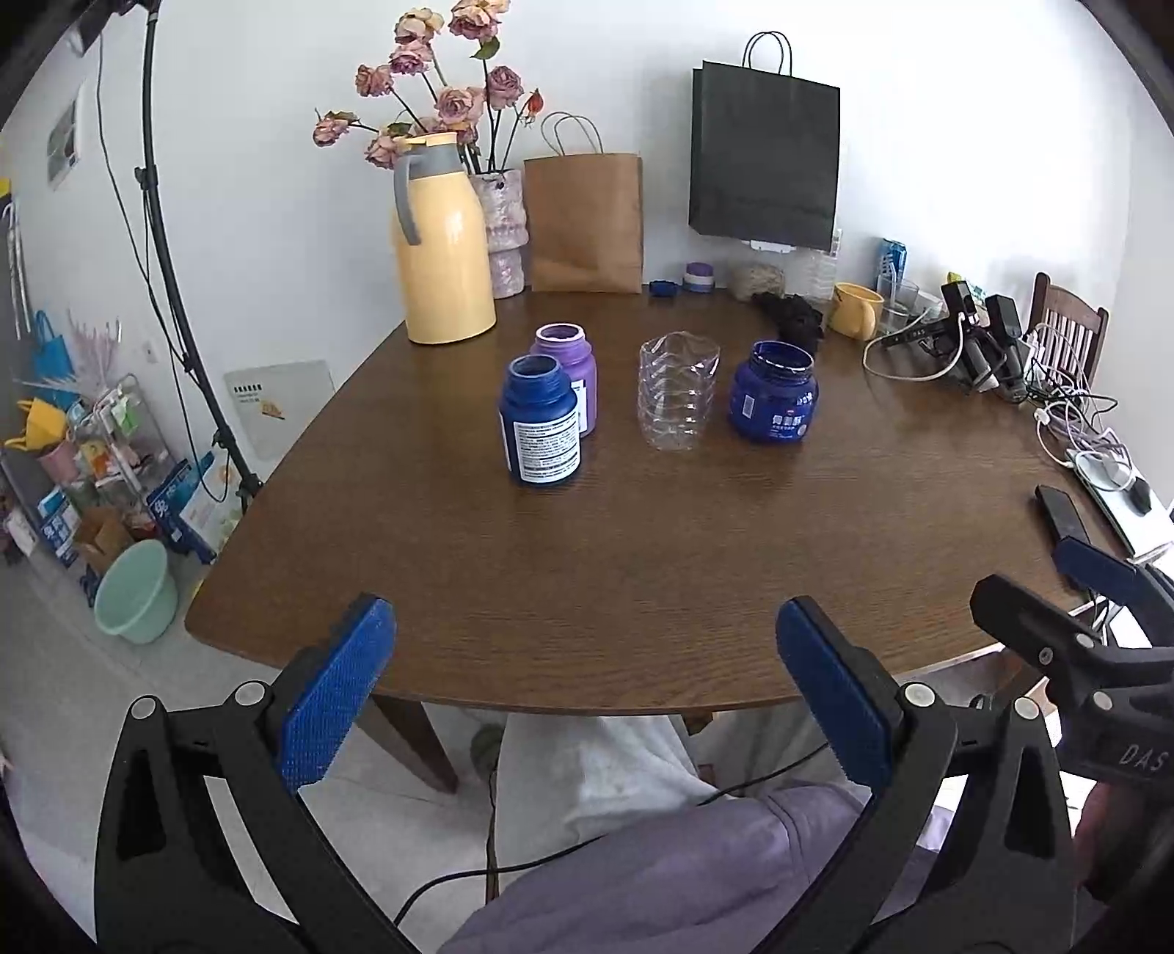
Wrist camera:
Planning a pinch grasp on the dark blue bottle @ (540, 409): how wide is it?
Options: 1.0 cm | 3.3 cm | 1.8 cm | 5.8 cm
5.8 cm

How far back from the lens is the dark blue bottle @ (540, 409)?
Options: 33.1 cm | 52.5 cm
33.1 cm

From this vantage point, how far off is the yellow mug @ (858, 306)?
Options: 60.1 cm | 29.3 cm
60.1 cm

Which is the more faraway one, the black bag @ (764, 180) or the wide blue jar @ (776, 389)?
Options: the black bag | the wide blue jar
the black bag

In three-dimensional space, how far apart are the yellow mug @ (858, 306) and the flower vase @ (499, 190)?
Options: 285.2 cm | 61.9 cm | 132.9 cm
61.9 cm

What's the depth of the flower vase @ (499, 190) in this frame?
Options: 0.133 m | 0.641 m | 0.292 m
0.641 m

